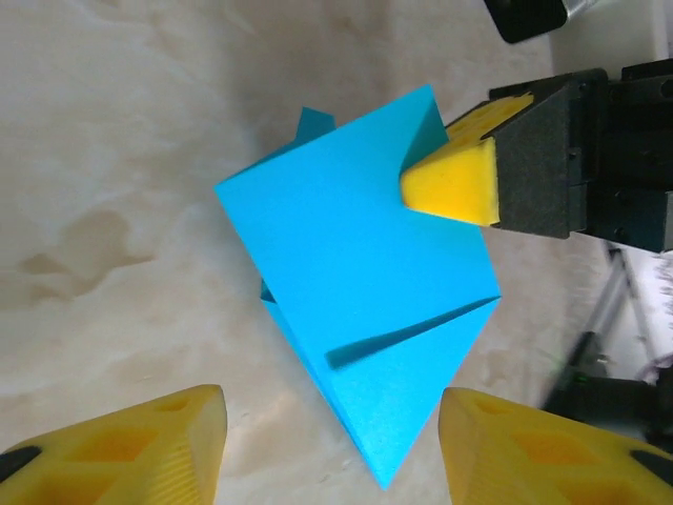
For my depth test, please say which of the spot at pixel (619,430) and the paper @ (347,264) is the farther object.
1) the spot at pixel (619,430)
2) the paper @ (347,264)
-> 1
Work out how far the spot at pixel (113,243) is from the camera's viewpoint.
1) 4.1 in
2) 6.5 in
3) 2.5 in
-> 2
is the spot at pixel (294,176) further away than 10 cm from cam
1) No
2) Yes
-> 2
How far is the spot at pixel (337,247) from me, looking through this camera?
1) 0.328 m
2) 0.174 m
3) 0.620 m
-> 2
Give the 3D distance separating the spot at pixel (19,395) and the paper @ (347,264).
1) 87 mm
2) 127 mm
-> 2
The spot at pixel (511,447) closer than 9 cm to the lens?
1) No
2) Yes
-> 2
